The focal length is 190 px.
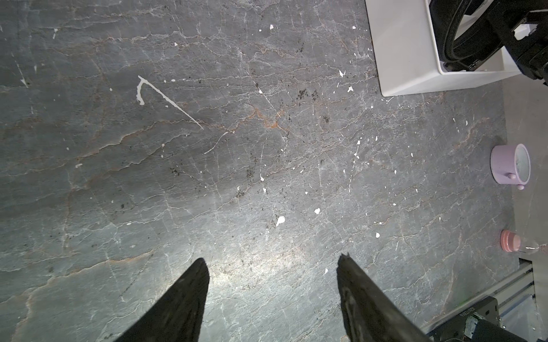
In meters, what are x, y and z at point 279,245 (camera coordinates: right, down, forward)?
(0.007, 0.086, 0.219)

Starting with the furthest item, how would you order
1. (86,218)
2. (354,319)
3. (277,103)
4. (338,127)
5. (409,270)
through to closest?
(409,270), (338,127), (277,103), (86,218), (354,319)

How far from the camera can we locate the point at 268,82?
227 mm

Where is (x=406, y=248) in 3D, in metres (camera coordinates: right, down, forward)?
(0.207, 0.122, 0.298)

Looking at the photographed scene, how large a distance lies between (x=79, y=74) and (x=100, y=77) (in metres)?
0.014

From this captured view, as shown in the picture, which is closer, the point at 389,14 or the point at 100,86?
the point at 100,86

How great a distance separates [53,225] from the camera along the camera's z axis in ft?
0.490

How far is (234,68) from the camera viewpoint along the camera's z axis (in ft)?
0.698

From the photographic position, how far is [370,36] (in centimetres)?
30.0

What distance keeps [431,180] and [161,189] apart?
408 mm

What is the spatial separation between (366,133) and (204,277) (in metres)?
0.272

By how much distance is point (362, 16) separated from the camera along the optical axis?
0.296m

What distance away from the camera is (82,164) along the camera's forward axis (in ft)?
0.519

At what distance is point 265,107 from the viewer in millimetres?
223

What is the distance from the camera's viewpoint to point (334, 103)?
26.3cm

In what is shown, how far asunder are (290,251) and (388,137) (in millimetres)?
222

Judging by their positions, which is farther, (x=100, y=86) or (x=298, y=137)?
(x=298, y=137)

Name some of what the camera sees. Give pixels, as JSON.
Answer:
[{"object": "lilac cup", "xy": [510, 168]}]
